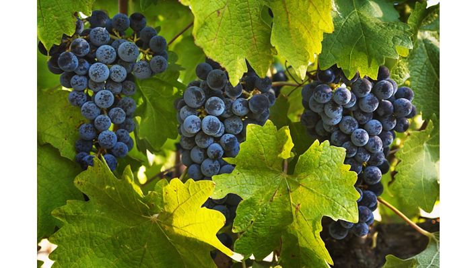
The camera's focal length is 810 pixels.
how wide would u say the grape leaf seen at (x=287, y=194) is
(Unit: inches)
4.7 in
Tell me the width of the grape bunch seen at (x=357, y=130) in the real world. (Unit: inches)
3.4 in
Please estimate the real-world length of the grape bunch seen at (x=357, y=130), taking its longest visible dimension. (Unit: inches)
5.3 in
